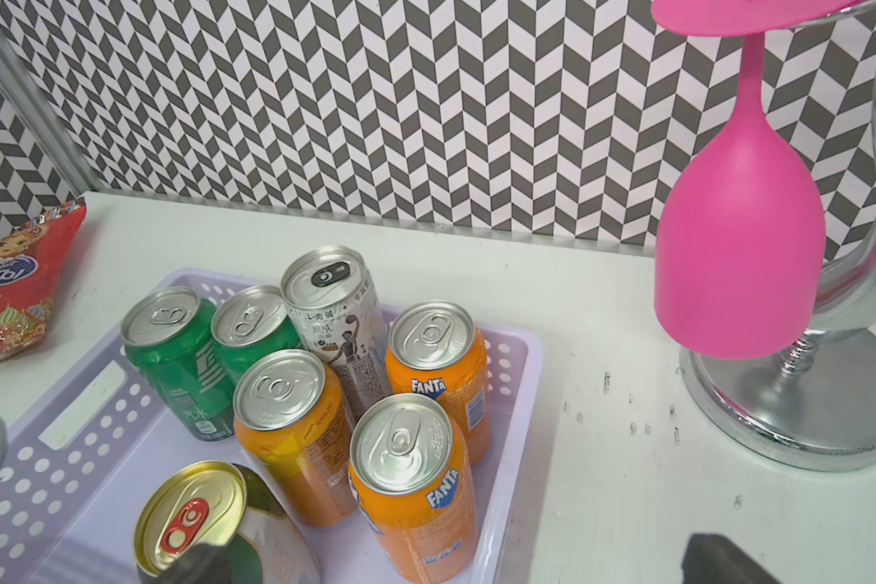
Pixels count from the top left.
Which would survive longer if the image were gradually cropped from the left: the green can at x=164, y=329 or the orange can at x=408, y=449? the orange can
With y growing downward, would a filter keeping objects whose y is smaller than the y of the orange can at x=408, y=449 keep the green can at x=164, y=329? yes
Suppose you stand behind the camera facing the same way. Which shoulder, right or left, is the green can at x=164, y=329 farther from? right
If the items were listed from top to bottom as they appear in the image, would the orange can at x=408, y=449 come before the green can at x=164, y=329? no
